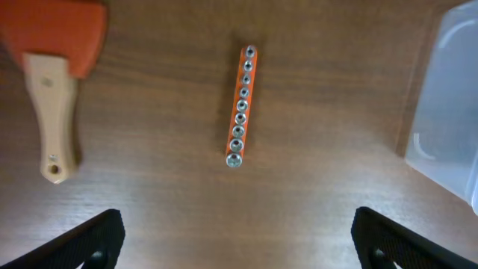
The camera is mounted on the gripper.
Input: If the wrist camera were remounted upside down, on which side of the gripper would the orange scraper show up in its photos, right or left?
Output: right
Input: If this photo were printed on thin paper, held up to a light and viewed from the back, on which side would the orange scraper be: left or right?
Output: right
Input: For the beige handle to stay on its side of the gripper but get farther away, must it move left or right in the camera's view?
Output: left
